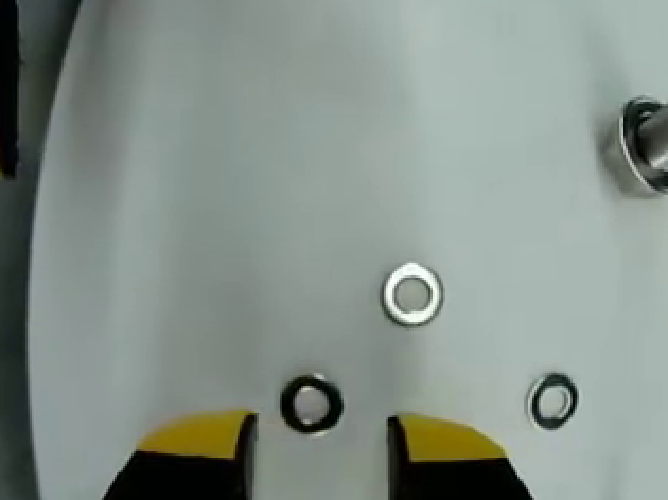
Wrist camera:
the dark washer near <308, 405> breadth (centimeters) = 1.9
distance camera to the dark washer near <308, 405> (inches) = 5.2
